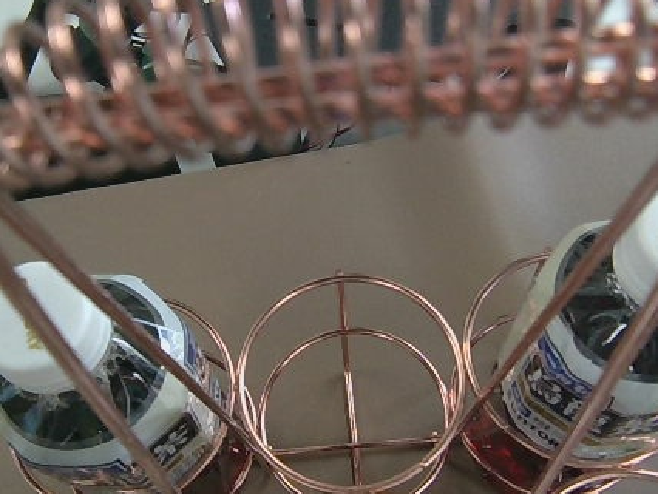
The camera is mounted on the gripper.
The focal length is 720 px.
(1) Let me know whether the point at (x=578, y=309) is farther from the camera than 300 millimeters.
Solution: No
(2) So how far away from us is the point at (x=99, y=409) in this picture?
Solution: 162 millimeters from the camera.
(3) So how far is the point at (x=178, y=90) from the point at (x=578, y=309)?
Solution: About 150 millimeters, straight-line.
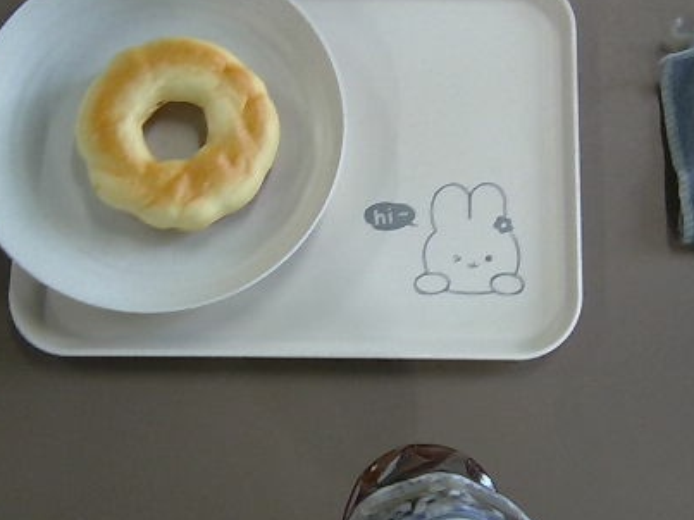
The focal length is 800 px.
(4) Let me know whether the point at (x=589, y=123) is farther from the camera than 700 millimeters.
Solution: No
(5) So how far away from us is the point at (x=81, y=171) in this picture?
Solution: 451 millimeters from the camera.
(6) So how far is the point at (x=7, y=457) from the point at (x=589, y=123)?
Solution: About 368 millimeters, straight-line.
